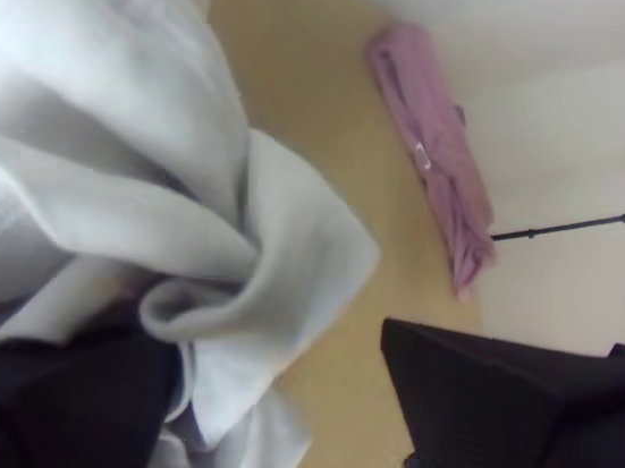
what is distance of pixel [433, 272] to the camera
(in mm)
~405 mm.
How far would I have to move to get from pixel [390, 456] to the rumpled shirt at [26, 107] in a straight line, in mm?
~356 mm.
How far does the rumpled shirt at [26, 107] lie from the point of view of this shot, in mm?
~110 mm.
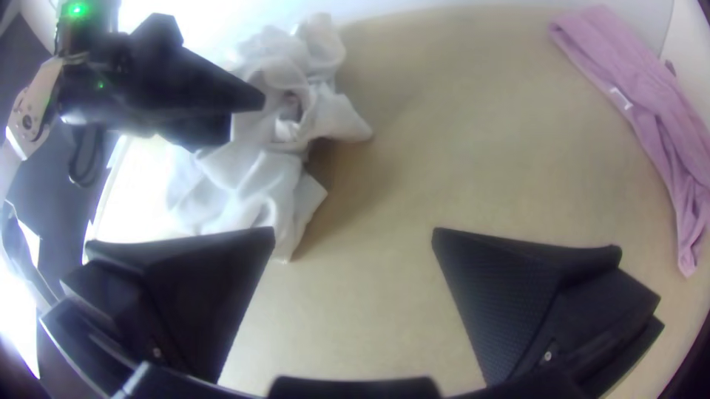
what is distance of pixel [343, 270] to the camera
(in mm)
~178 mm.
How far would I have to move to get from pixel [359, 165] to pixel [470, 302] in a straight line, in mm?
~156 mm.
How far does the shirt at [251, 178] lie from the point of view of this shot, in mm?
~171 mm.
